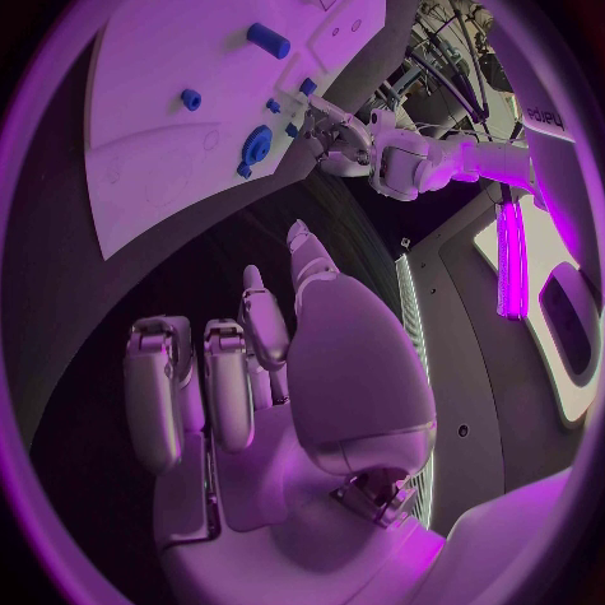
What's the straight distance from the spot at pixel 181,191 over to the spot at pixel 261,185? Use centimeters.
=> I get 27.7 centimeters.
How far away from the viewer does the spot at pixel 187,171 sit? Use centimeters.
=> Roughly 15.8 centimeters.
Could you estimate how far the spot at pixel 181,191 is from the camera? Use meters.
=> I'd estimate 0.172 meters.
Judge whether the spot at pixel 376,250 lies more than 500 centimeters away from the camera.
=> Nope
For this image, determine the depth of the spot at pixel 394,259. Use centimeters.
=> It's 259.2 centimeters away.
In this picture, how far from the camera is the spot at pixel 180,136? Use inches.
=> About 4.5 inches from the camera.
